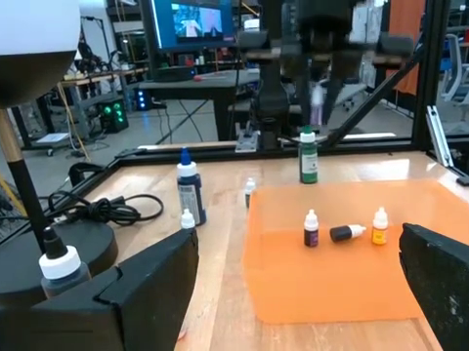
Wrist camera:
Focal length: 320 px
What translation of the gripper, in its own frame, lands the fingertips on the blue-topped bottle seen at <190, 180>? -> Left 12.2 cm, down 10.2 cm, forward 32.7 cm.
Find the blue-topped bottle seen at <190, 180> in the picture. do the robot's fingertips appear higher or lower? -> Lower.
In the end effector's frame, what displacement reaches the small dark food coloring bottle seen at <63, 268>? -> Left 16.9 cm, down 9.4 cm, forward 10.8 cm.
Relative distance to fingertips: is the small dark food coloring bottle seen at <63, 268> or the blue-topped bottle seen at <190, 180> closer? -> The small dark food coloring bottle.
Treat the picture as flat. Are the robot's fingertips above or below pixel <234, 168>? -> Below.
